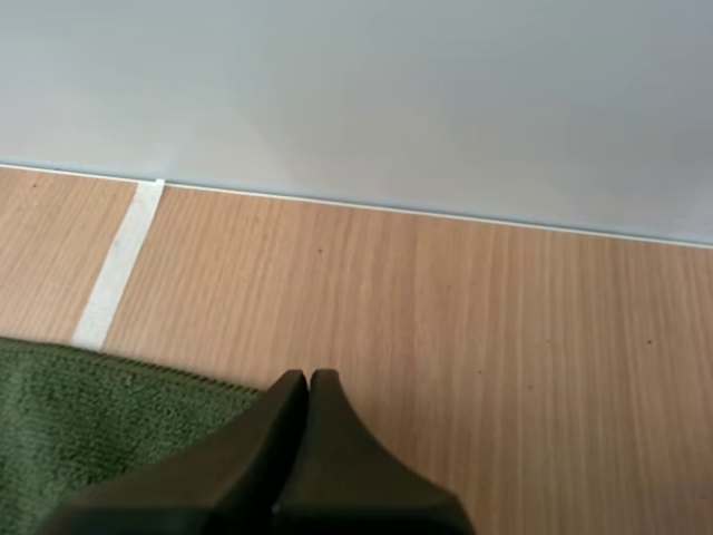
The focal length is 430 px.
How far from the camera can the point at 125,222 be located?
16.3 cm

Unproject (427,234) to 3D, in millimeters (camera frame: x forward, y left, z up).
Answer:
(149, -23, 13)

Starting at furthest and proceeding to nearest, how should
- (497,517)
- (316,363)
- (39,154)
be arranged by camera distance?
1. (39,154)
2. (316,363)
3. (497,517)

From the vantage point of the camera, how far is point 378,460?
0.069 metres

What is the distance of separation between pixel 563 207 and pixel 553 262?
1.8 cm

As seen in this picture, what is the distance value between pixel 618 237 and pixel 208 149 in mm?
139

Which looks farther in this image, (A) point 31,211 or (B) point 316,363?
(A) point 31,211

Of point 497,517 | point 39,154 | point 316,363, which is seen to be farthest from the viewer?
point 39,154

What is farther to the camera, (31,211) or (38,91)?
(31,211)

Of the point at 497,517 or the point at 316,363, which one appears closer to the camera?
the point at 497,517

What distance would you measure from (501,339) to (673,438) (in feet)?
0.172

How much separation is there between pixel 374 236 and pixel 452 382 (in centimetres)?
5.5

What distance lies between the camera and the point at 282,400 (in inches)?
3.68

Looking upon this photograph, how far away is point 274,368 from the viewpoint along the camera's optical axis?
0.452 ft

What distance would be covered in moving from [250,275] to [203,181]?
0.044 metres

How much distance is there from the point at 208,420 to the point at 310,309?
0.046m

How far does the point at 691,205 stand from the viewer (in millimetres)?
125

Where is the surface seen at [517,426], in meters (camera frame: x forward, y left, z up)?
(0.125, -0.045, -0.045)

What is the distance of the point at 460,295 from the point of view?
140 mm

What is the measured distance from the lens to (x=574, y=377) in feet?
0.419

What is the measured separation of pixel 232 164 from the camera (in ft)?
0.487

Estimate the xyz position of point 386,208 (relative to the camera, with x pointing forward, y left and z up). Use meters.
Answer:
(0.155, -0.009, 0.022)

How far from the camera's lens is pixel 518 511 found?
117 mm
